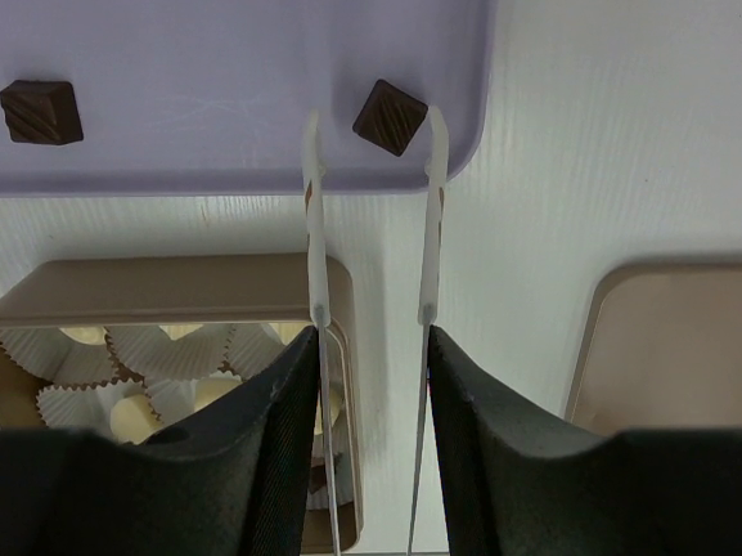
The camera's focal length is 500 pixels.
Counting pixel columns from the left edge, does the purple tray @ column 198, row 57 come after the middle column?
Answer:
no
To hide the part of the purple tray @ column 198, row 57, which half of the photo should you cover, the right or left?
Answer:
left
